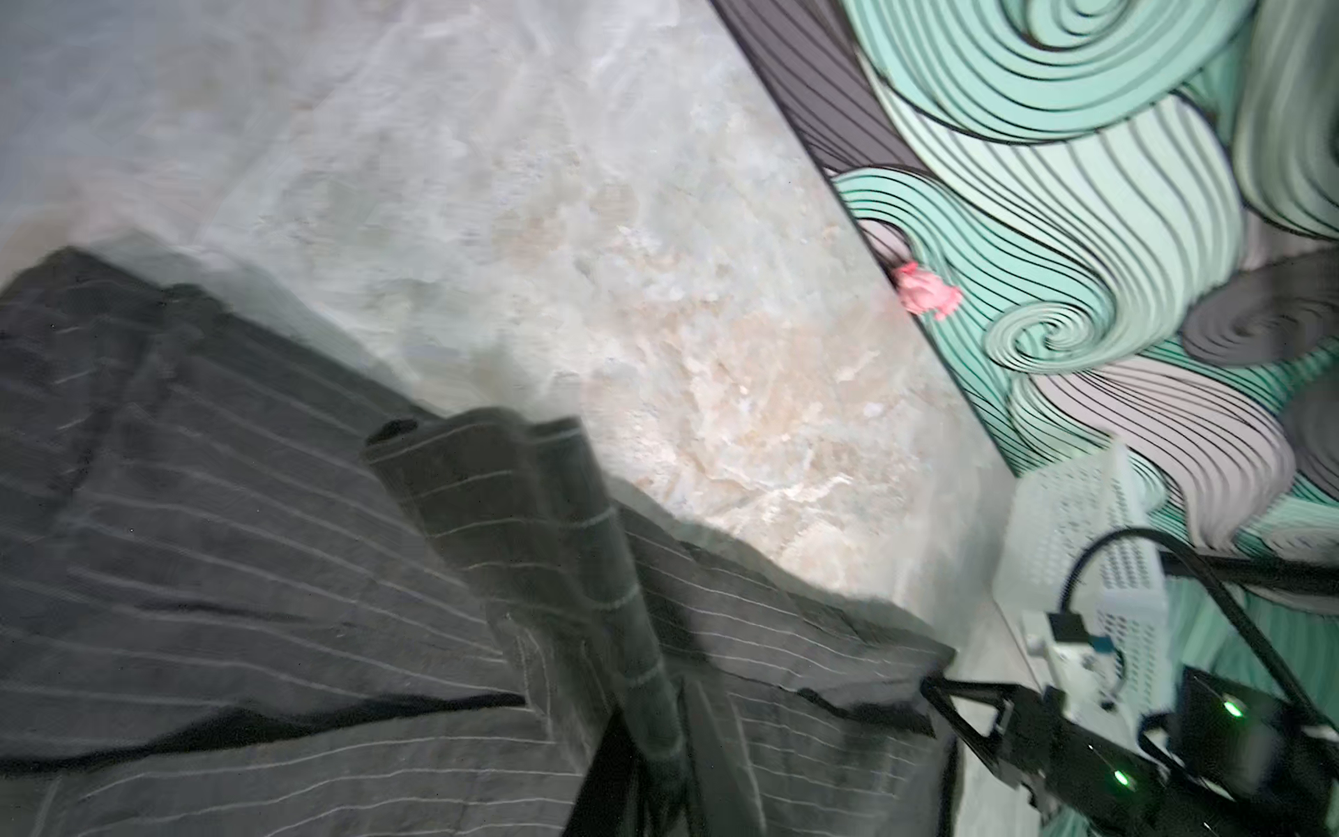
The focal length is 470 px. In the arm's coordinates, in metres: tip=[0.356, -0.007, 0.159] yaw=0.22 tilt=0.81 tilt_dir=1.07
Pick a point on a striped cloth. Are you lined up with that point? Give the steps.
Striped cloth: pixel (318, 635)
Spot straight below the gripper: (469, 577)
Error right in the picture ≈ -0.056 m
Error up in the picture ≈ -0.014 m
Picture right, in the arm's axes = (cos(yaw), sin(yaw)) = (cos(0.22), sin(0.22)) = (0.976, 0.218)
Picture up, in the arm's axes = (-sin(yaw), cos(yaw)) = (-0.218, 0.976)
Move = error right * picture right + error up * picture up = -0.056 * (0.976, 0.218) + (-0.014) * (-0.218, 0.976) = (-0.052, -0.026) m
Target = tip + move = (0.356, -0.007) + (-0.052, -0.026) = (0.304, -0.033) m
Distance to move = sqrt((-0.052)^2 + (-0.026)^2) = 0.058 m
Lined up (within 0.02 m)? 0.058 >= 0.02, so no
